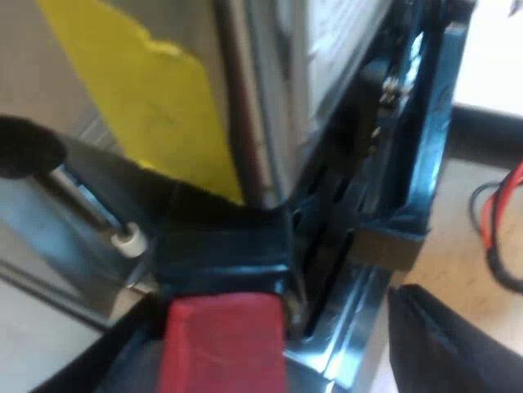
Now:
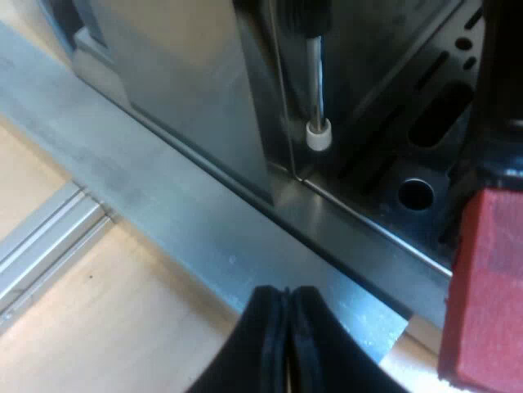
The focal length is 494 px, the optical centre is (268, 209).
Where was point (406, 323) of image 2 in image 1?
out of view
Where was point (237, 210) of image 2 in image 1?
[64, 331]
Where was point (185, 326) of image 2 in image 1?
out of view
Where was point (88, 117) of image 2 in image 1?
out of view
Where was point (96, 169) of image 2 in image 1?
out of view
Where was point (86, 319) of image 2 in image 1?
out of view
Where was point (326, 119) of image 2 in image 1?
[129, 226]
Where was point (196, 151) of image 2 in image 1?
[16, 274]
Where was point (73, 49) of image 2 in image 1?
out of view
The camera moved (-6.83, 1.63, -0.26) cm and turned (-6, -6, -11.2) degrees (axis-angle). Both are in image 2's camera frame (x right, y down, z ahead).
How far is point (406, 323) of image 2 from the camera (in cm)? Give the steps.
Match in image 1: out of view, so can't triangulate
Depth ≈ 24.4 cm
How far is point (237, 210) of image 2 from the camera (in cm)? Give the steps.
Match in image 1: (64, 331)
Lens distortion: small
Without the rotation = (64, 331) rotated by (6, 6, 11.2) degrees = (111, 240)
Parallax in x = 111 − 237 = -126 px
Pixels from centre = 111 − 268 = -157 px
Depth = (focal length × move right − pixels from centre × move ahead) ÷ parallax = (494 × (-6.83) − (-157) × (-0.26)) ÷ (-126) = (-3374.02 − 40.82) ÷ (-126) = -3414.84 ÷ (-126) = 27.1 cm
